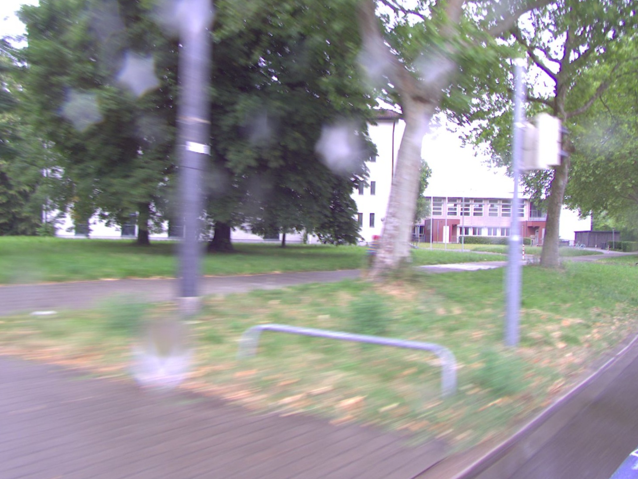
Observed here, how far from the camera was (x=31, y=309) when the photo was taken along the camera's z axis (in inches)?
225

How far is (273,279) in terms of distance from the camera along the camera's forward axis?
984cm

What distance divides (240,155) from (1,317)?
8.94 m

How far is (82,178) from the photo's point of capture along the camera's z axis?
1496cm

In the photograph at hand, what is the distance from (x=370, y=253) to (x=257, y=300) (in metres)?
3.05

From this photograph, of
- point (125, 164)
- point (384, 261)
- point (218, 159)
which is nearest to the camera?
point (384, 261)

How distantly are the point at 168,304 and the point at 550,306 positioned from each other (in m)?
6.91

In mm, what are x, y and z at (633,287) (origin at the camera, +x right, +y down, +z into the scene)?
(8993, 1317, 13051)

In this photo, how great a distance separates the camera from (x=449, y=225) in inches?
2834

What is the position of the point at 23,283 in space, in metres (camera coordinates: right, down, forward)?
(-5.32, 0.76, 7.59)

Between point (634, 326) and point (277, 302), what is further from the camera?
point (634, 326)

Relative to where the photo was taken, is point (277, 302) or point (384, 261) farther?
point (384, 261)

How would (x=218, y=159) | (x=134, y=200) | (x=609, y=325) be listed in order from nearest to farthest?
1. (x=609, y=325)
2. (x=134, y=200)
3. (x=218, y=159)

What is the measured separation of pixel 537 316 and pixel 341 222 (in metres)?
11.2

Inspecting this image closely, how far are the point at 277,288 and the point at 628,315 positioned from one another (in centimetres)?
673

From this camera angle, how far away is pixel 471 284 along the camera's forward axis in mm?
10269

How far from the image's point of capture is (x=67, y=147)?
17062 mm

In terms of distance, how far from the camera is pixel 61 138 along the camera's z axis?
15.1 m

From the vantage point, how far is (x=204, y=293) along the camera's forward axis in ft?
23.8

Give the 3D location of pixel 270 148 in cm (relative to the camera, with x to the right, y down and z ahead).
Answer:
(-148, -264, 1305)

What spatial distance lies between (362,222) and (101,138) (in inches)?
402

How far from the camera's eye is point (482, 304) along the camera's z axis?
791cm
